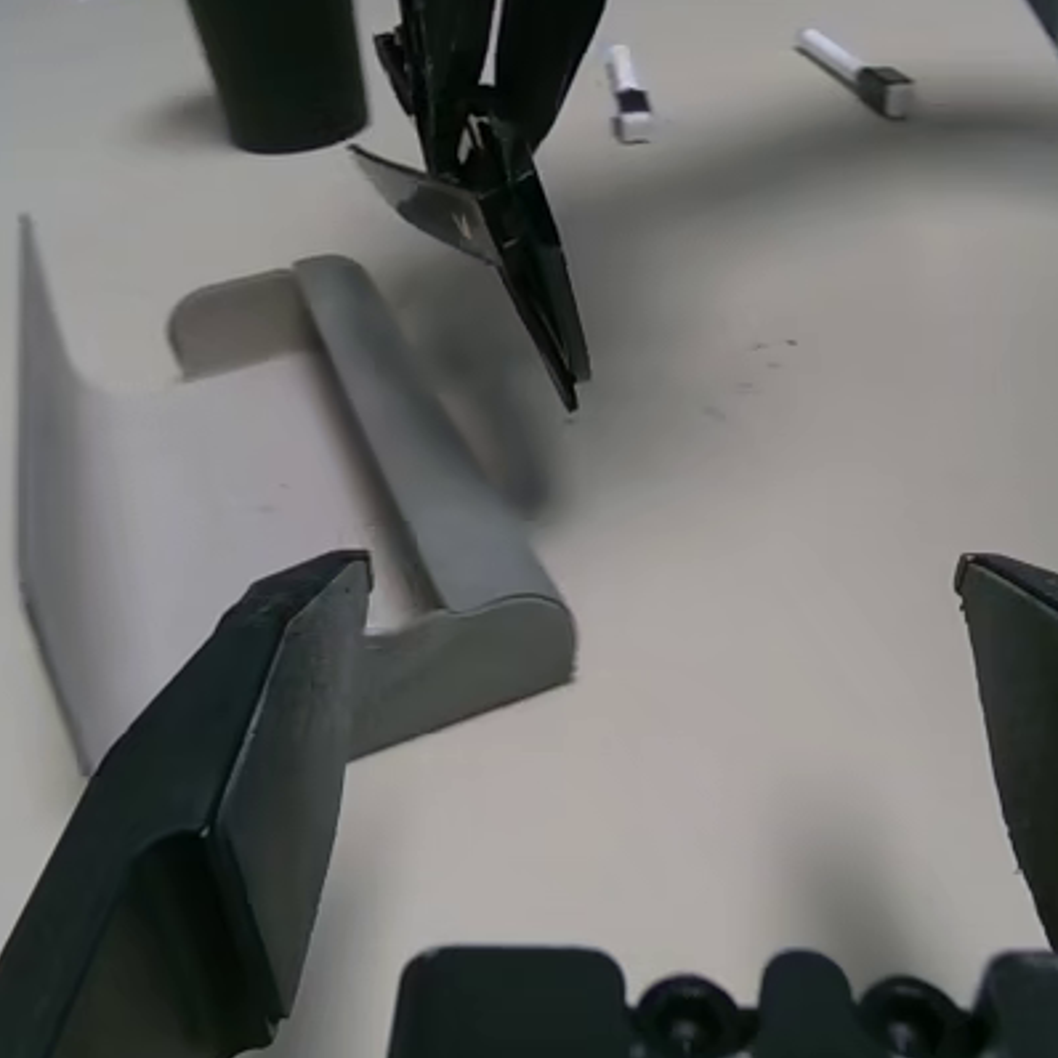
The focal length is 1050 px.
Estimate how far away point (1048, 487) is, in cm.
23.2
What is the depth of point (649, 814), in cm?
17.5
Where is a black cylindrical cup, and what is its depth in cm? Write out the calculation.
Position in the image: (272, 19)
Edge pixels: (194, 21), (352, 1)
Size in pixels = √((352 − 194)² + (21 − 1)²) = 159 px
True size ≈ 6.3 cm
Distance from the camera = focal length × true size ÷ size in pixels = 1050 × 6.3 ÷ 159 = 41.6 cm
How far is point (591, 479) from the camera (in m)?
0.248
